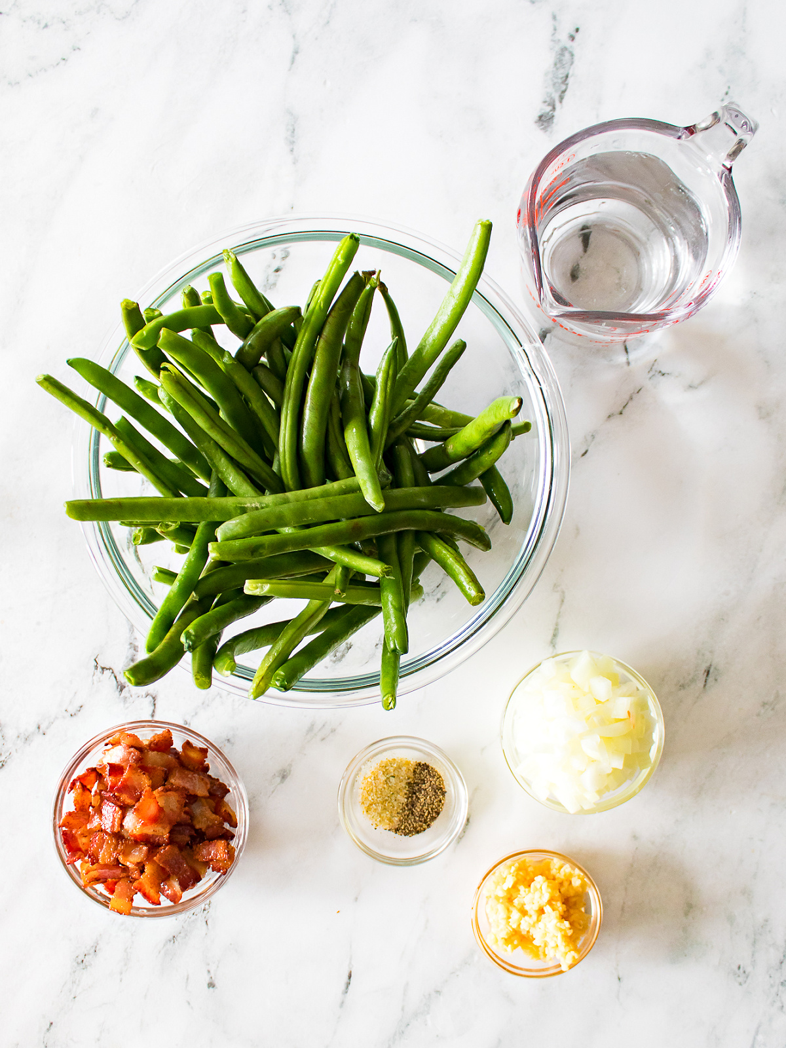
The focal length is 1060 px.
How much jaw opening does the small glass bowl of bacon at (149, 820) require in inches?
3.4 in

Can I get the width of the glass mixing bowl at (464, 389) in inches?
8.2 in

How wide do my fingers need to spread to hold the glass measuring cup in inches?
3.7 in

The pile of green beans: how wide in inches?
8.4 in

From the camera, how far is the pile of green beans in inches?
15.5 in

